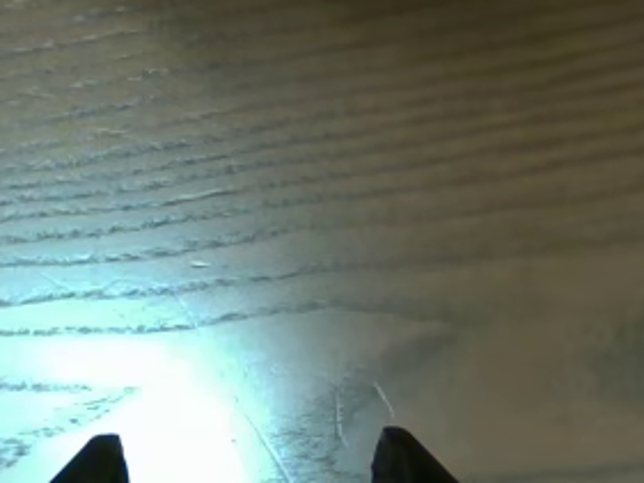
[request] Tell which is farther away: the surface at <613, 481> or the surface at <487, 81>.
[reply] surface at <613, 481>
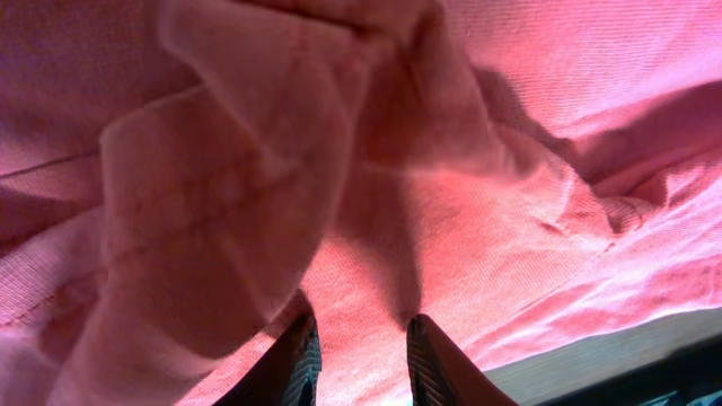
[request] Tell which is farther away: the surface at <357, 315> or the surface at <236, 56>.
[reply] surface at <357, 315>
